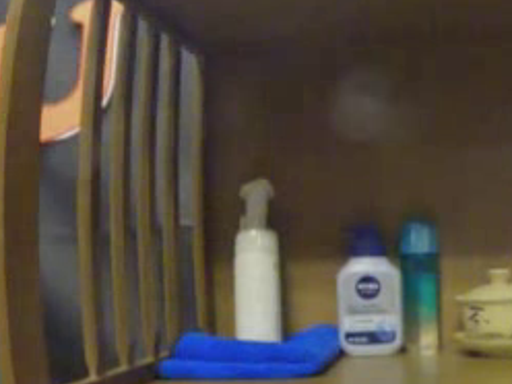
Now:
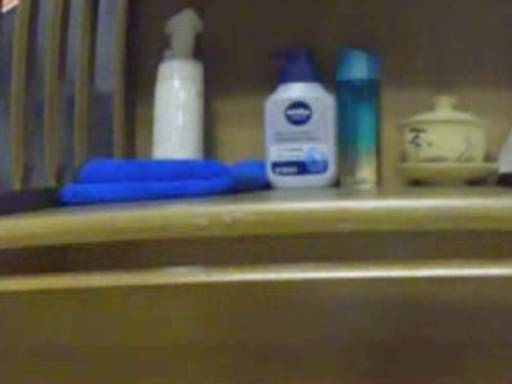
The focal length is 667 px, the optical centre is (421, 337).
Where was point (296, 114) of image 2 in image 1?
[365, 288]
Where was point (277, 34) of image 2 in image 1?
[342, 194]
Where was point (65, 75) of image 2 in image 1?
[155, 242]
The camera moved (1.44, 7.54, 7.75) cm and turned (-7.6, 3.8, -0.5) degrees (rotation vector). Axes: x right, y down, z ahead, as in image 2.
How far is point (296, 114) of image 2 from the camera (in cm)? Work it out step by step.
Match in image 1: (365, 288)
Lens distortion: too large to triangulate
Depth by eye ≈ 52.5 cm
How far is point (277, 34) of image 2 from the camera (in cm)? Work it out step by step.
Match in image 1: (342, 194)
Lens distortion: too large to triangulate
Depth by eye ≈ 54.4 cm
